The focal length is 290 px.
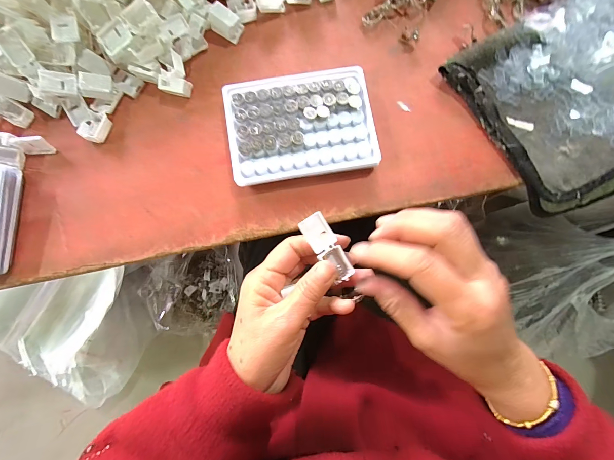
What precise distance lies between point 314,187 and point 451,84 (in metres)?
0.166

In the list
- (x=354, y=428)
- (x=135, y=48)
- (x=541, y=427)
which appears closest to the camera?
(x=541, y=427)

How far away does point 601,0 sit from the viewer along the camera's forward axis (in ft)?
0.884

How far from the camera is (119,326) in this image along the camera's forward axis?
2.046 feet

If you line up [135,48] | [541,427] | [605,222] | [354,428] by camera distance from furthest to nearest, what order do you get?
[605,222], [354,428], [135,48], [541,427]

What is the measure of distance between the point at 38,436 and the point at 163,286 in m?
0.569

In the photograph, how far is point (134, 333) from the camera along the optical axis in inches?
25.66

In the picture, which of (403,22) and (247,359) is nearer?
(247,359)

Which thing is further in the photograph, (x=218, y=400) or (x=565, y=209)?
(x=565, y=209)

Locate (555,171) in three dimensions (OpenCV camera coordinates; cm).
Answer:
(22.5, -5.3, 25.9)

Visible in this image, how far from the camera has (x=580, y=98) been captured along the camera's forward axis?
0.869 feet

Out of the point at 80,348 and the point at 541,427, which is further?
the point at 80,348

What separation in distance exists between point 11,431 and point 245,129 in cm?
102.9

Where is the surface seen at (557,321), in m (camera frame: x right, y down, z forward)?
(0.568, 0.208, 0.649)

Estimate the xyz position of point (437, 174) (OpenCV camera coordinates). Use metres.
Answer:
(0.122, -0.052, 0.267)

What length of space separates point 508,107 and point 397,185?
5.05 inches

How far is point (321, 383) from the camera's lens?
314 mm

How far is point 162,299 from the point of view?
612 millimetres

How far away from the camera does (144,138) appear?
0.899 ft

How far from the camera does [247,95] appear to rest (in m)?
0.258

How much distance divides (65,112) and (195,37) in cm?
14.1

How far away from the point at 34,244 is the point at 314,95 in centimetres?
28.6

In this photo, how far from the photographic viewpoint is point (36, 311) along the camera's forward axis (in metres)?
0.589
